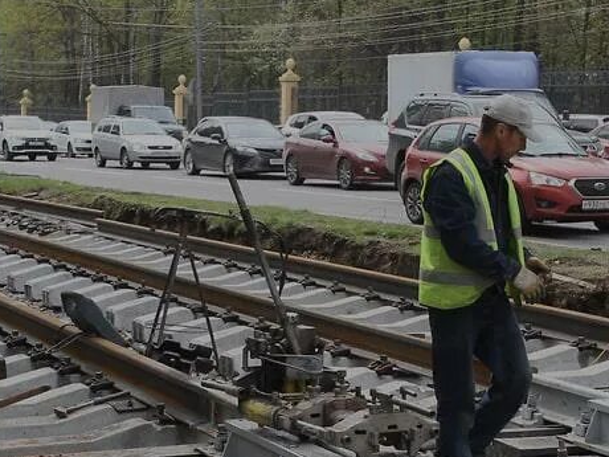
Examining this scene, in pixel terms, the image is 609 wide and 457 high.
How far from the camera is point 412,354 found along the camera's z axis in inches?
365

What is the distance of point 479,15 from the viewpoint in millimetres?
67734

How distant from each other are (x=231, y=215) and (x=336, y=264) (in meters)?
3.38

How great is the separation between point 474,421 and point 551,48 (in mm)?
60239

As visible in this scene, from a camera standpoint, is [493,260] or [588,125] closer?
[493,260]

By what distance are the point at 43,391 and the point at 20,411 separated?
0.32 metres

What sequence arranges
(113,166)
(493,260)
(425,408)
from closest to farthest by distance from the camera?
1. (493,260)
2. (425,408)
3. (113,166)

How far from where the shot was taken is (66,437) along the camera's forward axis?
751 cm

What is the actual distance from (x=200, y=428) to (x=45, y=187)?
20.8 meters

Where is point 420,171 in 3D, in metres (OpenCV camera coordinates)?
(1.54, -0.76, 20.45)

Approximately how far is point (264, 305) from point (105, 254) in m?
4.68

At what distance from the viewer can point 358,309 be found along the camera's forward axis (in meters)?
11.8

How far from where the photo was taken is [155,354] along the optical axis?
8619mm

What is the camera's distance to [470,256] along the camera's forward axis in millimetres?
6267

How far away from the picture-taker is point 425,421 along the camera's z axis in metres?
5.94

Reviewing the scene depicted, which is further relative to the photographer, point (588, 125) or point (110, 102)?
point (110, 102)

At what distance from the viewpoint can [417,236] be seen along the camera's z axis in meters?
16.3

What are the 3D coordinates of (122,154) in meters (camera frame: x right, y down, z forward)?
(-5.20, -2.11, 43.95)

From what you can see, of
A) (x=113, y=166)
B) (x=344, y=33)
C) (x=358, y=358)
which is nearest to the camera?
(x=358, y=358)

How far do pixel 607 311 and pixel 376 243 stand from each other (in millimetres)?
4124

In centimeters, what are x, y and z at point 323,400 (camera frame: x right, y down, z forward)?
(8, 69, 615)

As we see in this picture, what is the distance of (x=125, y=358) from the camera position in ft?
28.0
